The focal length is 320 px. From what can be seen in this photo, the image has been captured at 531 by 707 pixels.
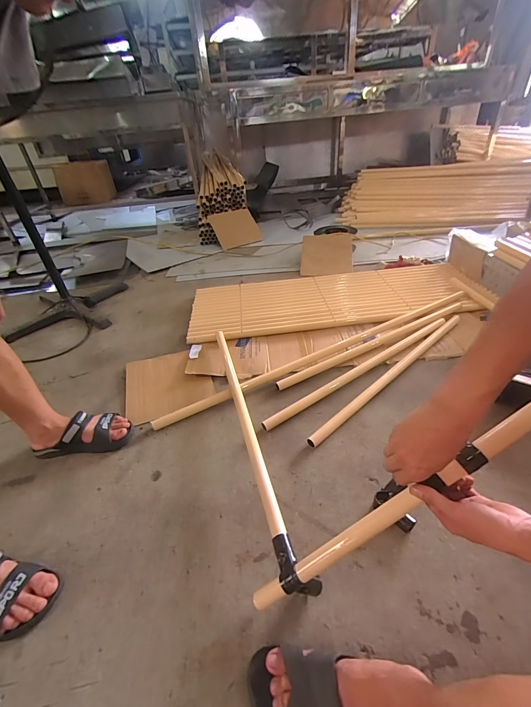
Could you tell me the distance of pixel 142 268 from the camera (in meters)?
1.774

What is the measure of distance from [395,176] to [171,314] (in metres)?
2.135

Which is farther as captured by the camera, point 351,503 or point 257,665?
point 351,503

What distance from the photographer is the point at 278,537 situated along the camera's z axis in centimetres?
55.9

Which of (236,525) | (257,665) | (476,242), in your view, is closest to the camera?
(257,665)

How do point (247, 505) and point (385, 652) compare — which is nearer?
point (385, 652)

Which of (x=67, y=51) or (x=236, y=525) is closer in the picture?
(x=236, y=525)

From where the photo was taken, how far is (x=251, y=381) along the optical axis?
3.122 feet

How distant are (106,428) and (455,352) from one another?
1.050m

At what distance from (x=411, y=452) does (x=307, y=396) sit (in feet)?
1.658

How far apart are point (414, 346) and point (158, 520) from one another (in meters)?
0.887

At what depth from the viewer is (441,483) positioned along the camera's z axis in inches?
17.89

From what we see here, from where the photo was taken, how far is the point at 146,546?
2.042 feet

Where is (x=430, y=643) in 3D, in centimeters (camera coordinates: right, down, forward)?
(24.9, 43.7, 48.1)

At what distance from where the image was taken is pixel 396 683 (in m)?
0.368

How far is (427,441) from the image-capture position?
1.267ft

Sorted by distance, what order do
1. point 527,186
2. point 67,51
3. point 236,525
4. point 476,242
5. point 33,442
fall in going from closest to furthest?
point 236,525 < point 33,442 < point 476,242 < point 67,51 < point 527,186

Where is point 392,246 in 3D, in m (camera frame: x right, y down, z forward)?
(0.710, -0.599, 1.790)

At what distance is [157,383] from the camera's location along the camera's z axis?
3.229 feet

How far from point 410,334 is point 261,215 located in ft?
5.603

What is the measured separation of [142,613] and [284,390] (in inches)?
22.99

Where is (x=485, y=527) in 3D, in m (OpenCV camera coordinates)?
(0.266, 0.211, 0.387)

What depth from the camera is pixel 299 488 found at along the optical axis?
27.59 inches
